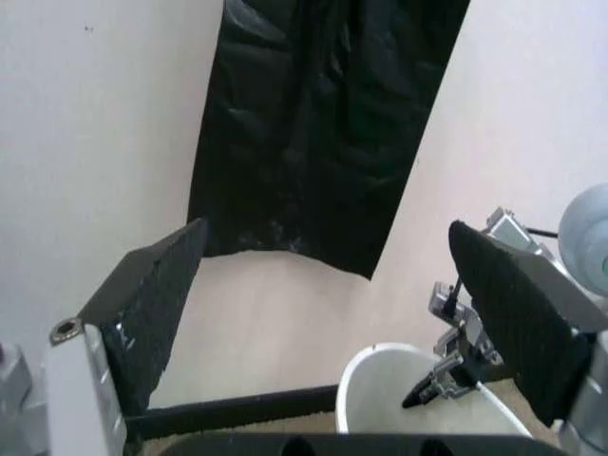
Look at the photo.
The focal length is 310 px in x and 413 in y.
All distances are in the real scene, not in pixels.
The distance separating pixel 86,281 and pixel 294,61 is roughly 35.3 centimeters.
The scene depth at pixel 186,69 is 37.3 centimeters.
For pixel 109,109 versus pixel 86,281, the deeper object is pixel 86,281.
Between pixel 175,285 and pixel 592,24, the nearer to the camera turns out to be pixel 175,285.
